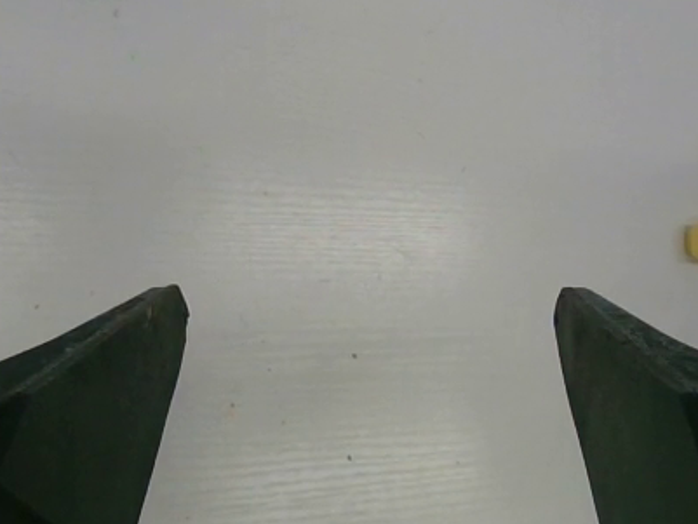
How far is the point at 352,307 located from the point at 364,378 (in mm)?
33

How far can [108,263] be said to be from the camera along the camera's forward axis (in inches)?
10.55

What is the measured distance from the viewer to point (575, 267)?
367 millimetres

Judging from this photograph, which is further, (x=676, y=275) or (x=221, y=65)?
(x=676, y=275)

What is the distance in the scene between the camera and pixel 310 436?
29.8 cm

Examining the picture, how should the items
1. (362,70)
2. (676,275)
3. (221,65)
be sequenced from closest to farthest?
(221,65)
(362,70)
(676,275)

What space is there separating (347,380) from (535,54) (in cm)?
20.4

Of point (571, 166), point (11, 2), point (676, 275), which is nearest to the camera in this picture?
point (11, 2)

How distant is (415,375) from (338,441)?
0.155 ft

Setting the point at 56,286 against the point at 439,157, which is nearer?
the point at 56,286

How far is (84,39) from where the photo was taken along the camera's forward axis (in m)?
0.268

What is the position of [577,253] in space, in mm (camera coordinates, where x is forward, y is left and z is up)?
(367, -126, 5)

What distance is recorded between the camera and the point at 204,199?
0.285m

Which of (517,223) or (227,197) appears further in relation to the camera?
(517,223)

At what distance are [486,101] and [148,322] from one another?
10.18 inches

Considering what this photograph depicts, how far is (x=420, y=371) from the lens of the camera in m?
0.322

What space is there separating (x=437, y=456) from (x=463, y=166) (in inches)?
5.59

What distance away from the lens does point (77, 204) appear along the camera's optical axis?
264 millimetres

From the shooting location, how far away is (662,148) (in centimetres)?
40.2

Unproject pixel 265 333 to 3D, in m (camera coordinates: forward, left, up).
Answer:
(0.292, 0.035, -0.030)

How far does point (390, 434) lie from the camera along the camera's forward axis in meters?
0.314

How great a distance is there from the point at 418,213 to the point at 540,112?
99 mm

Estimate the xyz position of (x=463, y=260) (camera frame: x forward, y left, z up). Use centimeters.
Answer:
(33.6, -5.7, 0.1)
